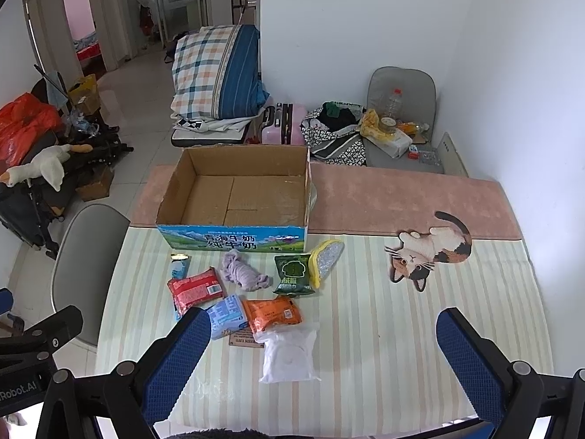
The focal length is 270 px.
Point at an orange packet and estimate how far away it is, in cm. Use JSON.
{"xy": [273, 313], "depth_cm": 51.1}
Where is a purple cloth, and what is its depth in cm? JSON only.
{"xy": [242, 274], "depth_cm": 55.4}
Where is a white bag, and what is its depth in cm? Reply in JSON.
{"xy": [288, 355], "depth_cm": 48.9}
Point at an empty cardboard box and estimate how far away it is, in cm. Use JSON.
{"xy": [238, 195], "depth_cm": 69.1}
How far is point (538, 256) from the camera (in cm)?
63.5
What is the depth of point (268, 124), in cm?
122.8
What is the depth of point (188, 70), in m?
1.095
